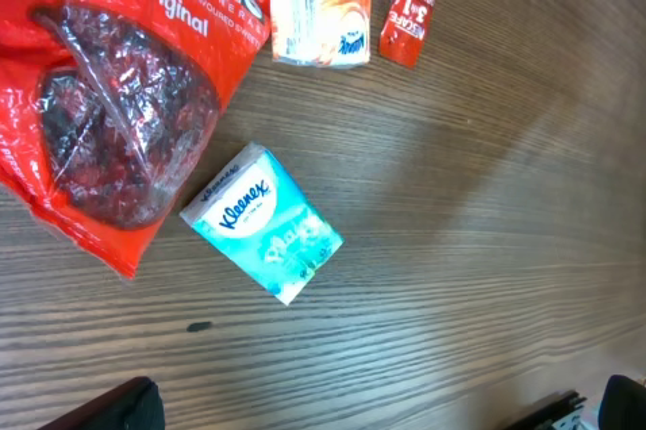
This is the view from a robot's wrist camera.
Input: Okay, and how long is the teal tissue pack (mm)?
Output: 73 millimeters
Input: Set the gripper width for the teal tissue pack: how wide is it (mm)?
Output: 49 millimeters
Input: Based on this photo, what's the distance between the red packet at (x=406, y=26) and the teal tissue pack at (x=253, y=215) (mm)?
Output: 146 millimeters
